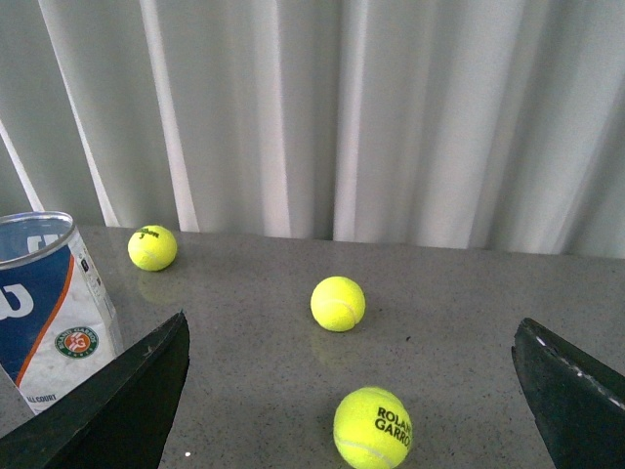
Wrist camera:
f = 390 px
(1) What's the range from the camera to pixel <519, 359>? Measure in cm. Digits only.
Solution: 9.8
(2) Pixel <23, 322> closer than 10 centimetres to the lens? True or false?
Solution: False.
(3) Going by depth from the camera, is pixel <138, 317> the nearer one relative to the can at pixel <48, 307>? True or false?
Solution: False.
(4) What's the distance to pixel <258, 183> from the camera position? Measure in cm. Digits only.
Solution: 65.6
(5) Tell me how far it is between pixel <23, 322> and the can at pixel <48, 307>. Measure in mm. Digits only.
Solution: 18
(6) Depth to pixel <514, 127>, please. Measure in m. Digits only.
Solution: 0.589
